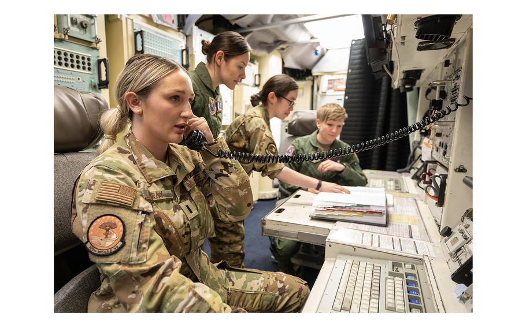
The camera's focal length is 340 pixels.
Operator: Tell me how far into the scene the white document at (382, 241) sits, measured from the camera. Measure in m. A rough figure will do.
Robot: Roughly 1.20 m from the viewpoint.
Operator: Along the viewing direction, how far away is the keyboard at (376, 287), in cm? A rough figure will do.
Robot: It's roughly 97 cm from the lens.
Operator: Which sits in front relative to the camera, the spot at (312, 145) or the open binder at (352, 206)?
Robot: The open binder at (352, 206) is closest.
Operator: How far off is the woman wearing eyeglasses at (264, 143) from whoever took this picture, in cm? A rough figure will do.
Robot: It's about 168 cm away.
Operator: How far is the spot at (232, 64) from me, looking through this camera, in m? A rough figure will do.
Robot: 1.68 m, roughly.
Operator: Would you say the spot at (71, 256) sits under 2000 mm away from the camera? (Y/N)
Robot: Y
